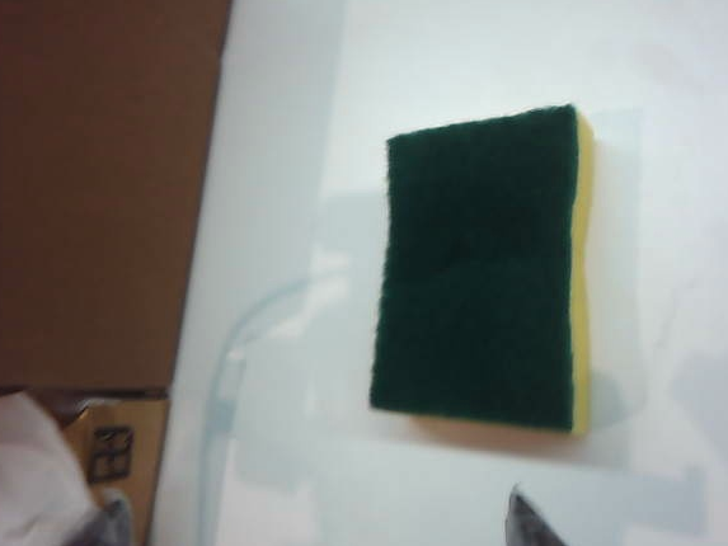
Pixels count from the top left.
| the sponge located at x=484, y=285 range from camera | 8in |
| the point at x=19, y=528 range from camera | 10in |
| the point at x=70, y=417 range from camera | 10in |
